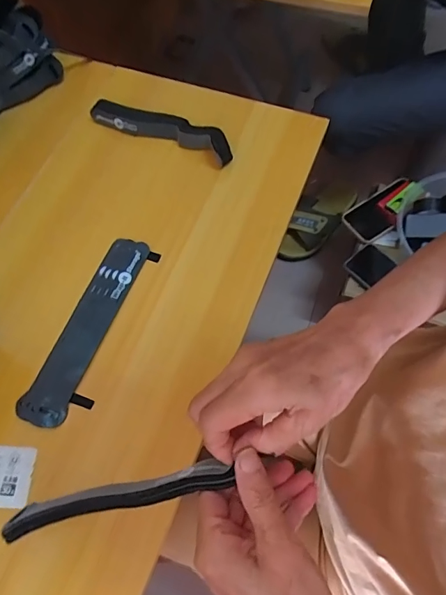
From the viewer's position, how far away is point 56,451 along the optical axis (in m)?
0.370

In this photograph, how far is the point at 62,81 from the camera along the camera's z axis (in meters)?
0.564

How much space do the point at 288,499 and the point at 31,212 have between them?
1.444 ft

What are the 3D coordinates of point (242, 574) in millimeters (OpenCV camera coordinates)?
(10, 145, 219)

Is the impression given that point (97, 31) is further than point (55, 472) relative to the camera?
Yes

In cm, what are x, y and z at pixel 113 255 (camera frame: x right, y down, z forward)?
(-11.5, -4.4, 44.0)

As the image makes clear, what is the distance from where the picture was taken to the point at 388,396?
13.11 inches

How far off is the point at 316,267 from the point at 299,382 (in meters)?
0.769

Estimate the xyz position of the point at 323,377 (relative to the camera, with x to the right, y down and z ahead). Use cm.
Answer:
(5.9, 4.7, 24.7)

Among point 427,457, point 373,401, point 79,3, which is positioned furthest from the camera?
point 79,3

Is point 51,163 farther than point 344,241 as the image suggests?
No

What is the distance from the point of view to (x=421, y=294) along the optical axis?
0.938 ft

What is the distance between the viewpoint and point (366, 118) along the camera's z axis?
73.8 centimetres

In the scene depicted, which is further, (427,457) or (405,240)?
(405,240)

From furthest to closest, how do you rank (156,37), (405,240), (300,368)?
(156,37) > (405,240) > (300,368)

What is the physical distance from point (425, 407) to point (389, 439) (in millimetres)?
57

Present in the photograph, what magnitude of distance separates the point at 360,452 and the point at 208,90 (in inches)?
18.24

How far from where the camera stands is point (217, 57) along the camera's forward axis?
1029 mm

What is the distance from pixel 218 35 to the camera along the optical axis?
95.2 centimetres

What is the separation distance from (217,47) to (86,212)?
703 millimetres

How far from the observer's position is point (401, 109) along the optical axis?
725 millimetres

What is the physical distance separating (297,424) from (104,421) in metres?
0.202

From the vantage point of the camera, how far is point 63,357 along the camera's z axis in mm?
403
